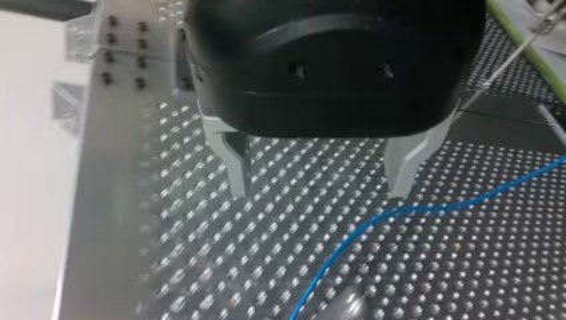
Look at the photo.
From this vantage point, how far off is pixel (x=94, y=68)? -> Around 38.4 cm
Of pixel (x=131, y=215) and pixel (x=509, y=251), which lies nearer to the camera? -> Pixel (x=131, y=215)
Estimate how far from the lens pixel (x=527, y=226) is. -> Around 48.2 cm
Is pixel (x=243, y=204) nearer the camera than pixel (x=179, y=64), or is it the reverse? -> Pixel (x=243, y=204)
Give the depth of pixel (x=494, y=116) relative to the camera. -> Around 62.3 cm
